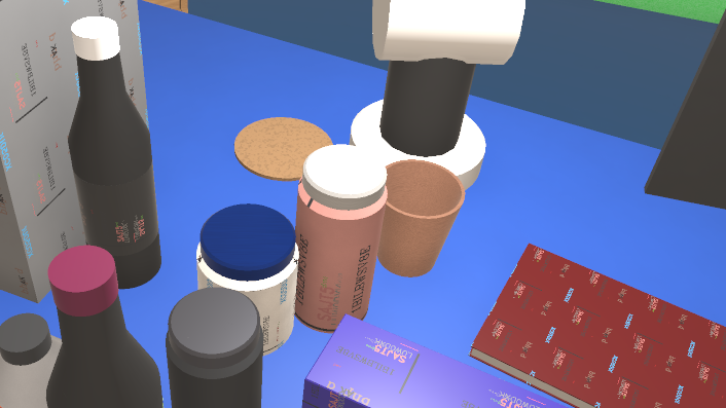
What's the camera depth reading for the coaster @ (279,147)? 80.7 centimetres.
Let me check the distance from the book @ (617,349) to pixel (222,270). 33.1 centimetres.
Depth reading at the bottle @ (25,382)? 46.4 centimetres.
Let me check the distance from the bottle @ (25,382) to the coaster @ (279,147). 39.9 centimetres.
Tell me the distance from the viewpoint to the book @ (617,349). 64.1 centimetres.
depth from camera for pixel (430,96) 72.3 centimetres.
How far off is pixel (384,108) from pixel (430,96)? 6.7 centimetres.
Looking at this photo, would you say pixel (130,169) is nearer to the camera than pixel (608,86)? Yes.
